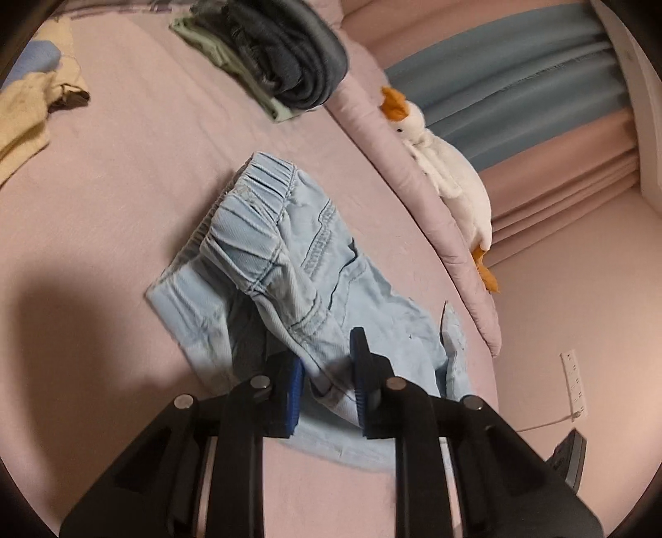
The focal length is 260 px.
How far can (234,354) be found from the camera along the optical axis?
0.13 metres

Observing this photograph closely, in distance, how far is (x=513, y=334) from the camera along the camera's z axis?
120.4 centimetres

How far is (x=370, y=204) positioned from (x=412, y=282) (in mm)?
158

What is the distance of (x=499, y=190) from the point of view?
1400 mm

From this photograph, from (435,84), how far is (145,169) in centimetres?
152.4

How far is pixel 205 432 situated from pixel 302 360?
0.05 m

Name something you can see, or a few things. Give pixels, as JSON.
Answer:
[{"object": "pink bed", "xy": [104, 207]}]

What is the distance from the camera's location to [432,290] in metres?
0.53

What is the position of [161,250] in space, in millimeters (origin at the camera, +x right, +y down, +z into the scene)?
(-99, -10, 121)

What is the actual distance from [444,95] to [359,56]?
649 mm

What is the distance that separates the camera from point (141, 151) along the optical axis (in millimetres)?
124

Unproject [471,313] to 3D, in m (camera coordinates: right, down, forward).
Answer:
(0.520, 0.166, 0.825)

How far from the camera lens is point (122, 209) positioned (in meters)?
0.10

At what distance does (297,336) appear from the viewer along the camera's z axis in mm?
104

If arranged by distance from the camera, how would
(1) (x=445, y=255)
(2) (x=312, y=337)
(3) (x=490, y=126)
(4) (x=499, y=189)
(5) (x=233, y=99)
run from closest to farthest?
(2) (x=312, y=337) → (5) (x=233, y=99) → (1) (x=445, y=255) → (3) (x=490, y=126) → (4) (x=499, y=189)

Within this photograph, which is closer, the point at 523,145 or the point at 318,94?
the point at 318,94

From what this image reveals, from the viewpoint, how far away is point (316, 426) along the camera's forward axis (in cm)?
15.2

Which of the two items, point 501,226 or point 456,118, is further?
point 501,226
